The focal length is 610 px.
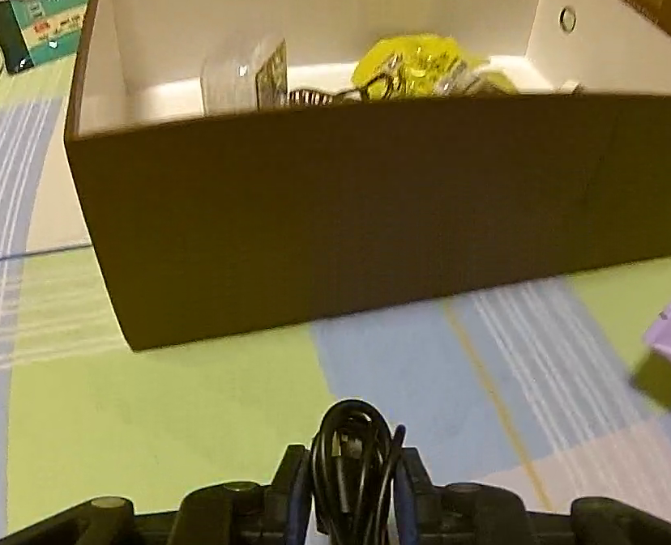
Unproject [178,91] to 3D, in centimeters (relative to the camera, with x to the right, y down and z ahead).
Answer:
(-11.5, -13.3, 41.6)

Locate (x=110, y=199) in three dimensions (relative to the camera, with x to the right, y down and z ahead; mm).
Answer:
(-77, -26, 195)

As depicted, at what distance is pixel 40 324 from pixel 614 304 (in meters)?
0.289

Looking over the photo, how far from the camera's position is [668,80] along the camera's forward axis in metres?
0.316

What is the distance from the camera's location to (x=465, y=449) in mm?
229

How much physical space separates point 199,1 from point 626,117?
0.292 metres

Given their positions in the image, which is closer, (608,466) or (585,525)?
(585,525)

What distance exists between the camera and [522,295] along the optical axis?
29.1 centimetres

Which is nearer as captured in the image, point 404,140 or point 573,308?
point 404,140

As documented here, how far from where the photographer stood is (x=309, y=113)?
0.190m

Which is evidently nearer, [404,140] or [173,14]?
[404,140]

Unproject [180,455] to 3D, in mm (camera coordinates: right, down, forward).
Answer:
(-61, 71, 222)

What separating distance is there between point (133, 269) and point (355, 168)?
0.092 meters

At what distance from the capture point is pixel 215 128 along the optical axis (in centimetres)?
18.5

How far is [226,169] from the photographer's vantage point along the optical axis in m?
0.199

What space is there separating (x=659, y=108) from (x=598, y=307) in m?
0.109

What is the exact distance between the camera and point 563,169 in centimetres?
24.0

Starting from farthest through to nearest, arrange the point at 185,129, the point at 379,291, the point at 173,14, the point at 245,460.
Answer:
the point at 173,14, the point at 379,291, the point at 245,460, the point at 185,129

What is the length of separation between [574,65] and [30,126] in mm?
404

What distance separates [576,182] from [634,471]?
0.129 metres

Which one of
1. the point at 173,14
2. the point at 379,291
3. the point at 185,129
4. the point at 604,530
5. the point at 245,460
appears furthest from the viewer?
the point at 173,14

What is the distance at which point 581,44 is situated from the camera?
399mm

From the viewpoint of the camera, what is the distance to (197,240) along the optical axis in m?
0.220
